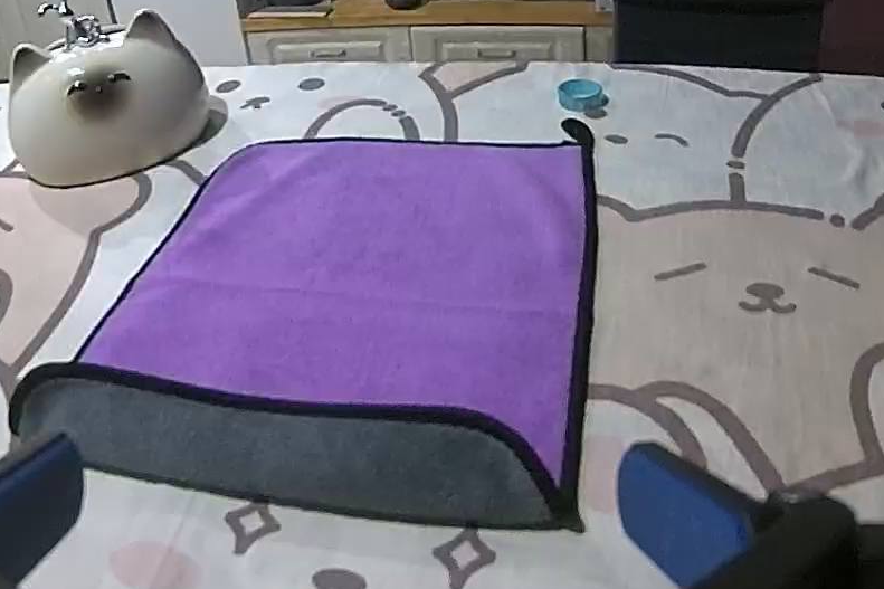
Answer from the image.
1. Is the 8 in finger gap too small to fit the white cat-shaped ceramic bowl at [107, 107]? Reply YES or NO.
NO.
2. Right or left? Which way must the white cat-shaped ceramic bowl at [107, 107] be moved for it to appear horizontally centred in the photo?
right
